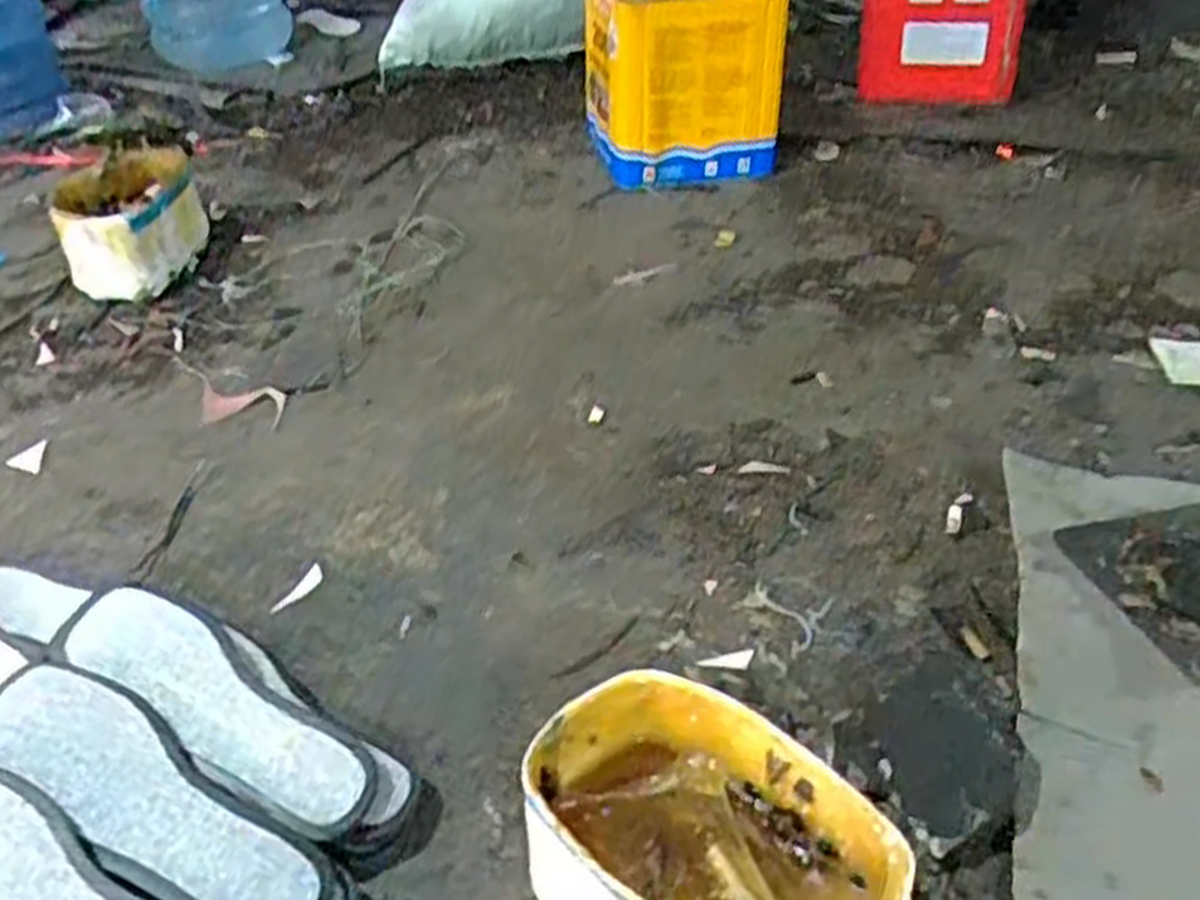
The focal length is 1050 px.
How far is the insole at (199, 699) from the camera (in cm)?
65.8
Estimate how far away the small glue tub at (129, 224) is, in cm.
129.1
